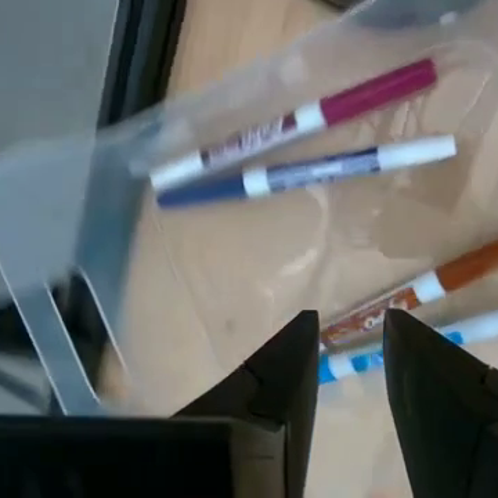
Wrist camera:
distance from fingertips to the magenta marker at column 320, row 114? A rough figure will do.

From the end effector fingertips to the magenta marker at column 320, row 114 it is 4 inches.

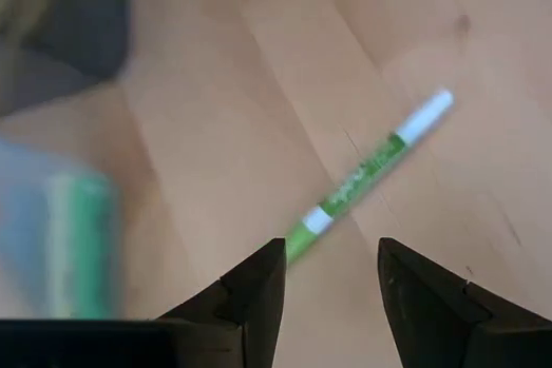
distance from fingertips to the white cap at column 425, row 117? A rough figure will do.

From the end effector fingertips to the white cap at column 425, row 117 it is 4 inches.

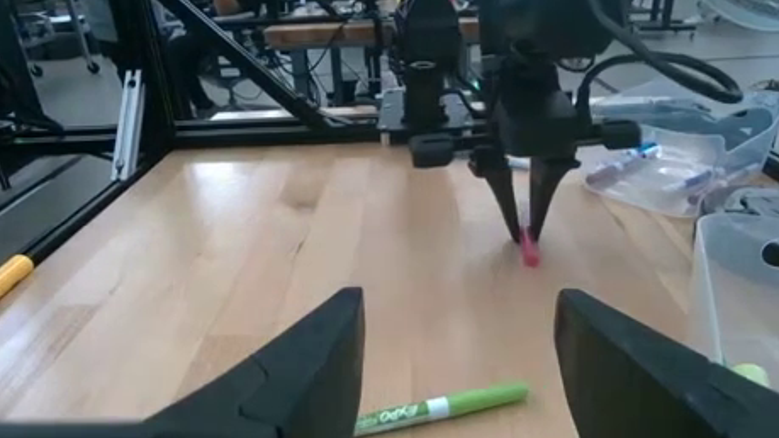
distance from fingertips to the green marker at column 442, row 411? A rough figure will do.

From the end effector fingertips to the green marker at column 442, row 411 it is 8 inches.

